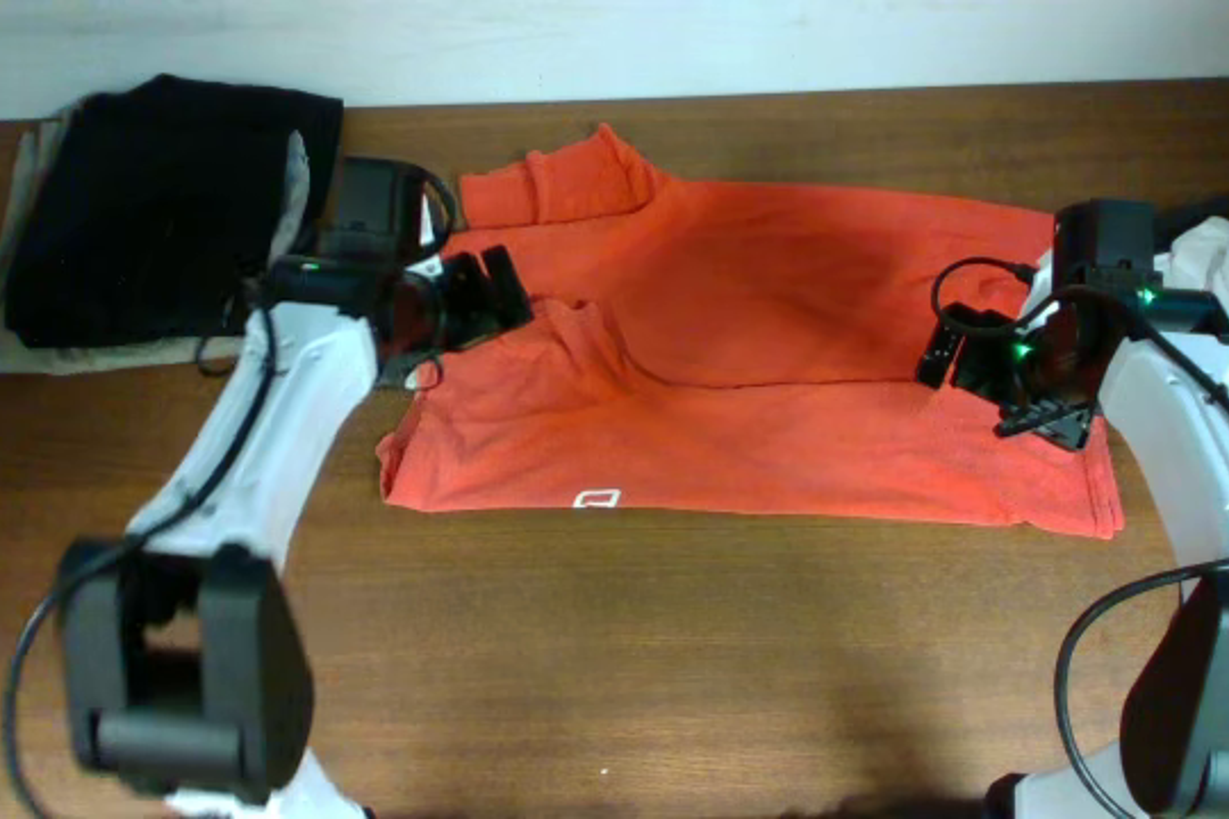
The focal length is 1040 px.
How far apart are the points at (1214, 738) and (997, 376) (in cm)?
36.7
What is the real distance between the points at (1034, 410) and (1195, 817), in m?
0.366
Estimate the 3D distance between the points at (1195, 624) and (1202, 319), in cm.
22.1
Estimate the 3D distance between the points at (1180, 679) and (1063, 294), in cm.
31.8
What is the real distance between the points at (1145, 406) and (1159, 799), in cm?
20.6
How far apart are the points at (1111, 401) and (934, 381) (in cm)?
20.8
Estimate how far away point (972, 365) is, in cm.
77.6
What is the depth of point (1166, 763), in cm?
46.8
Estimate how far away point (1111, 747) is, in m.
0.569
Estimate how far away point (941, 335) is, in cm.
79.7
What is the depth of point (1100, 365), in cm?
60.8
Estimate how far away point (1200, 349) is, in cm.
57.6
